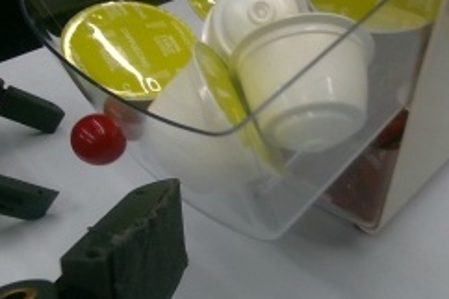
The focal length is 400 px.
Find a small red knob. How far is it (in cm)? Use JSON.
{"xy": [97, 136], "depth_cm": 12.9}
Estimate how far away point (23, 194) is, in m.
0.230
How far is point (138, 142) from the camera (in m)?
0.125
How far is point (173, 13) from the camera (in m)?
0.173
